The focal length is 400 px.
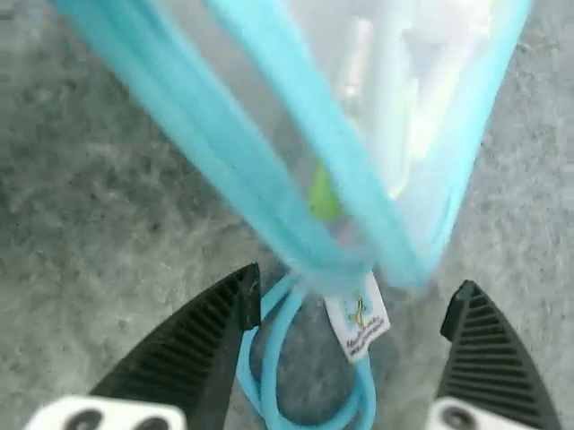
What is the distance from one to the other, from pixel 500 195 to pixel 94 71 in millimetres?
189

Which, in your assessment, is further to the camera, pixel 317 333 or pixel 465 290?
pixel 317 333

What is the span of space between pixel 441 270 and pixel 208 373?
0.440 ft

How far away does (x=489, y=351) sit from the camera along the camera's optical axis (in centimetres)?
9.3

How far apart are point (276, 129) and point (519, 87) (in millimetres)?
137

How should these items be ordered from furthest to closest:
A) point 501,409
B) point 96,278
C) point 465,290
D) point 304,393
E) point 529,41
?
1. point 529,41
2. point 304,393
3. point 96,278
4. point 465,290
5. point 501,409

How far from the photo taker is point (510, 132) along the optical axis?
20.9 centimetres

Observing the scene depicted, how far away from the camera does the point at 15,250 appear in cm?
13.2

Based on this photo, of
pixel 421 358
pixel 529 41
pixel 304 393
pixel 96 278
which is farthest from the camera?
pixel 529 41

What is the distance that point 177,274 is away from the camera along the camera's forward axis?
0.150m

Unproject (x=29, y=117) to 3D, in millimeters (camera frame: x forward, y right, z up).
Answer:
(135, -89, 32)

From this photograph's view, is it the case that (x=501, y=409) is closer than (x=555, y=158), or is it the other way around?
(x=501, y=409)

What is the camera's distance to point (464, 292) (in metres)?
0.117

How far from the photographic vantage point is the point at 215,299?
0.373 ft

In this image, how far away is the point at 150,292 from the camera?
14.6 cm

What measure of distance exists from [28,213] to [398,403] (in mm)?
166

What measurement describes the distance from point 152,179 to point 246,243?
0.042 metres

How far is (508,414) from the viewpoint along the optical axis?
0.076m

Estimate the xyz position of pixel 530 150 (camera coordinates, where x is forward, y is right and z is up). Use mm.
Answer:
(214, 123, 34)

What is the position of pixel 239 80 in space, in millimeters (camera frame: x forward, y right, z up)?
(159, -22, 53)

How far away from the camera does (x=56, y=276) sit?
0.446 ft

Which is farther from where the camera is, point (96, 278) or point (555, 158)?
point (555, 158)

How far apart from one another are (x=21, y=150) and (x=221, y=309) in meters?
0.088
